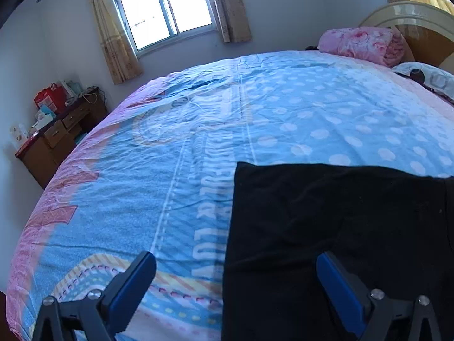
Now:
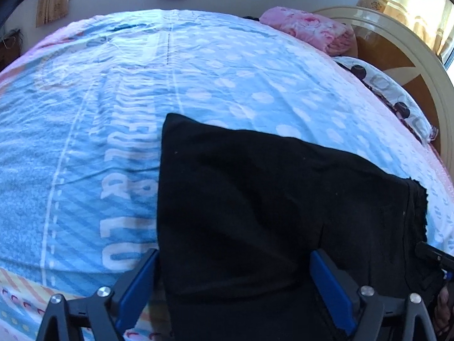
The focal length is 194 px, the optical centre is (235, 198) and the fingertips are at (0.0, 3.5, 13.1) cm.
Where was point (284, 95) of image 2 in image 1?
[338, 127]
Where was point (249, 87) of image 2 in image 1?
[309, 126]
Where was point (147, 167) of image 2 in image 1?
[229, 199]
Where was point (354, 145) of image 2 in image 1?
[407, 158]
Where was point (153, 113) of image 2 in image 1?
[234, 161]
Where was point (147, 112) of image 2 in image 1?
[229, 161]
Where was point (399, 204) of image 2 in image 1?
[434, 202]
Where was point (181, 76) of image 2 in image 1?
[253, 127]
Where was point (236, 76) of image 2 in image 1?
[297, 119]
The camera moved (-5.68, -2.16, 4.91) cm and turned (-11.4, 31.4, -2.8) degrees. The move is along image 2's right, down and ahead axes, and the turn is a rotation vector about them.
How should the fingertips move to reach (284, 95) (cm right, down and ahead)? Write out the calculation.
In image 1: (338, 127)
Lens distortion: too large to triangulate
Depth ~ 26.7 cm
Right of the camera ~ 7.8 cm
Down from the camera ~ -16.0 cm
From the fingertips = (right, down, depth) - fingertips = (7.8, -16.0, 26.7) - (0.0, 3.5, 13.1) = (7.8, -19.5, 13.6) cm
Between the fingers? no
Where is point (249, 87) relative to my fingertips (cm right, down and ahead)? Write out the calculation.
In image 1: (309, 126)
Lens distortion: too large to triangulate
Depth ~ 25.4 cm
Right of the camera ~ 2.1 cm
Down from the camera ~ -16.5 cm
From the fingertips = (right, down, depth) - fingertips = (2.1, -16.5, 25.4) - (0.0, 3.5, 13.1) = (2.1, -20.0, 12.3) cm
Between the fingers? no
